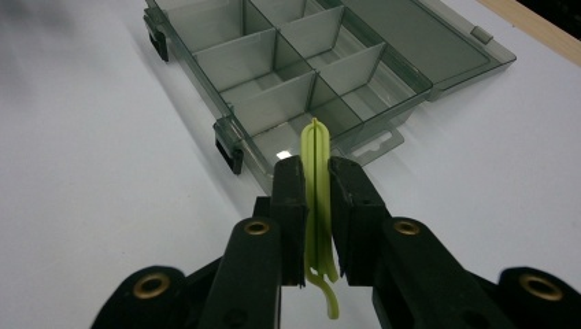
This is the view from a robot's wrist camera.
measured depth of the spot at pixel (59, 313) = 146 millimetres
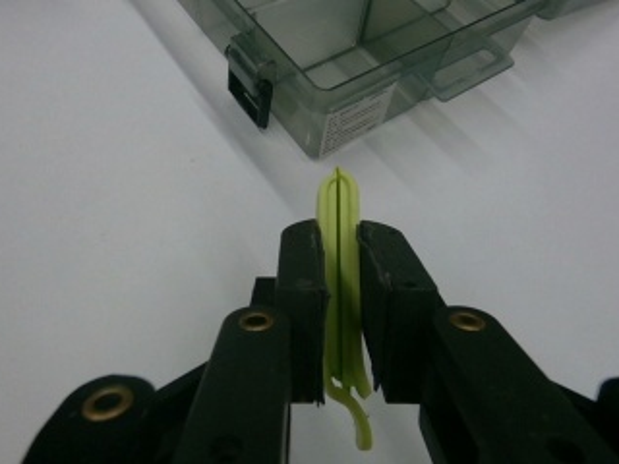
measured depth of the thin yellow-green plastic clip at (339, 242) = 92 millimetres
